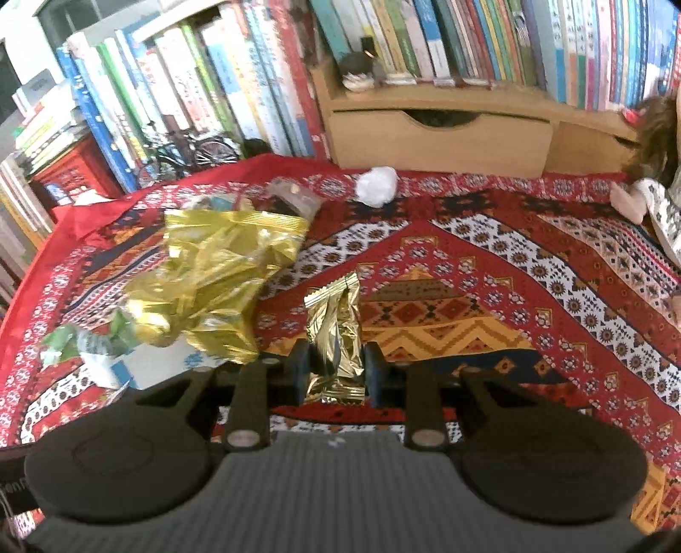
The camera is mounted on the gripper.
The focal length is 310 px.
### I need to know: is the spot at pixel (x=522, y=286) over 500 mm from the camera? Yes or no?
no

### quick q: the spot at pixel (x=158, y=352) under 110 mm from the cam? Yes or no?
no

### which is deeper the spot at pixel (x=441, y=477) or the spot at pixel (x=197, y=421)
the spot at pixel (x=197, y=421)

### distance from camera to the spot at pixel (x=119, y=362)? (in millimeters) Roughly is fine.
216 mm

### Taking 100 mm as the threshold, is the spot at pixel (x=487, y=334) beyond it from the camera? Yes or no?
yes

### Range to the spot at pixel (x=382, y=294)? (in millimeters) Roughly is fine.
251 mm

